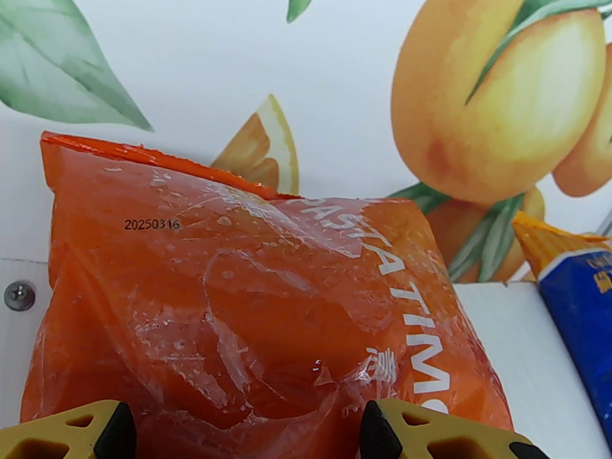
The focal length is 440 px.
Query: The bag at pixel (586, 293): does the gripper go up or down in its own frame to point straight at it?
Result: down
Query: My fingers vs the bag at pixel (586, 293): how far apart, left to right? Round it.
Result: 10 in to the right
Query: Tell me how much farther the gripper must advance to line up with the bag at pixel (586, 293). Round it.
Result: 4 in
